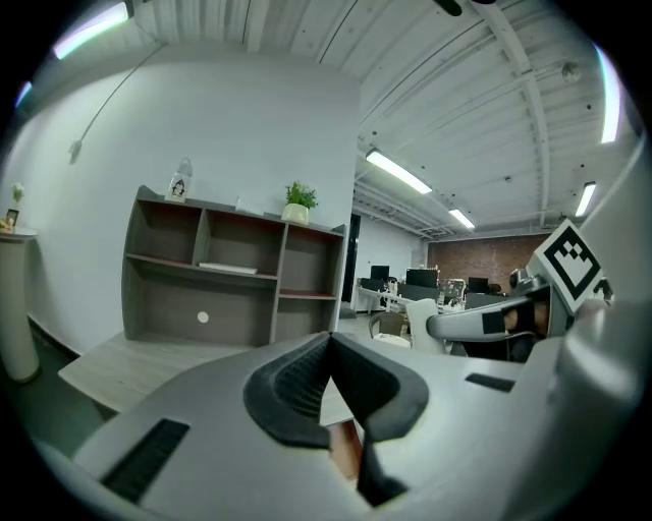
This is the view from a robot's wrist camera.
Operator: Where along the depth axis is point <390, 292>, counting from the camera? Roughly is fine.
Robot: Depth: 2.8 meters.
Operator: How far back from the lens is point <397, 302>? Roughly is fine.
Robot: Roughly 2.7 meters from the viewpoint.
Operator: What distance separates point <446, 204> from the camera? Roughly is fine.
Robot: Point <446, 204> sits about 2.6 meters away.
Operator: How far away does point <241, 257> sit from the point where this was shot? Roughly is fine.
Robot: About 0.6 meters from the camera.
